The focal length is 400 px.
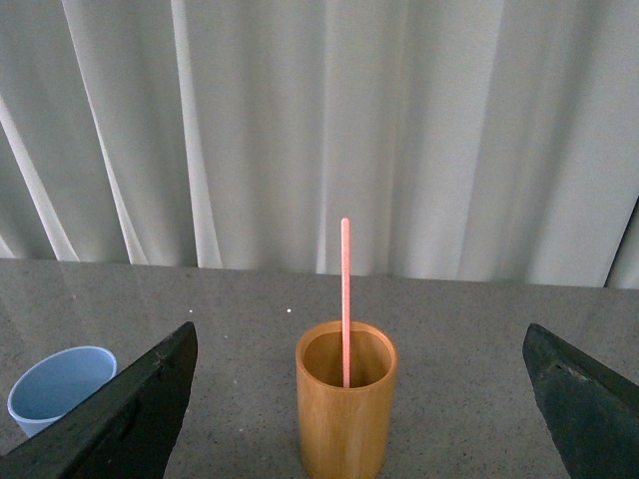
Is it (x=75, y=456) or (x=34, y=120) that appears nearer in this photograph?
(x=75, y=456)

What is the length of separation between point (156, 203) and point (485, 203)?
1.624 ft

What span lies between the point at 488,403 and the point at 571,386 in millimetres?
394

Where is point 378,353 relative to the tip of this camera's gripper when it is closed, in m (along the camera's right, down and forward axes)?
(0.043, 0.072, 0.243)

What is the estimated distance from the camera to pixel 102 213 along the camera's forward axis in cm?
66.5

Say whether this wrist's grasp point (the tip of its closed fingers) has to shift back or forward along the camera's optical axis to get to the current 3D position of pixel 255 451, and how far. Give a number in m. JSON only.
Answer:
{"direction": "forward", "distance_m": 0.281}

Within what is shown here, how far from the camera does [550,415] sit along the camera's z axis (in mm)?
89

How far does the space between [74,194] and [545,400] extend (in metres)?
0.715

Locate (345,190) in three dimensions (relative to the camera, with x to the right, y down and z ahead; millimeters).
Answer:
(37, -78, 571)

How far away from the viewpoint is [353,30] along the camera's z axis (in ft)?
1.520

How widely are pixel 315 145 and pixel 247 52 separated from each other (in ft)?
0.475

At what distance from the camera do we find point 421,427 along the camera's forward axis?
0.402m

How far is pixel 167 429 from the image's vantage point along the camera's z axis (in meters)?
0.085

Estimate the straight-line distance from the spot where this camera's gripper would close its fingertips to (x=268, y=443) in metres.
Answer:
0.342

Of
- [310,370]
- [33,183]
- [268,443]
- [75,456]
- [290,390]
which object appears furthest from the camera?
[33,183]

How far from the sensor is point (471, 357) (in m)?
0.487

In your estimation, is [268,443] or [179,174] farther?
[179,174]

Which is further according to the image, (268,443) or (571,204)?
(571,204)

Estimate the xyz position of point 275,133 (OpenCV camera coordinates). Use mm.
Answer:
(-63, -156, 556)

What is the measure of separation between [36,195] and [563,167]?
781mm

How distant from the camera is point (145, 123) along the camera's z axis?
0.562 meters

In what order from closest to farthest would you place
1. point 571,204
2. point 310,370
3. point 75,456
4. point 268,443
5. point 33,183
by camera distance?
point 75,456 < point 310,370 < point 268,443 < point 571,204 < point 33,183

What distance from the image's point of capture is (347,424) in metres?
0.302

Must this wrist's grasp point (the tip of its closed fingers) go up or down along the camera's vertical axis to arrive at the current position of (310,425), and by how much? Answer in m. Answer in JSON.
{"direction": "down", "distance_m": 0.125}

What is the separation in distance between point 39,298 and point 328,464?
0.524m

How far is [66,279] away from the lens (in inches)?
25.37

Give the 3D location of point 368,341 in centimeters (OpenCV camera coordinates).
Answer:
(4.2, 8.5, 34.7)
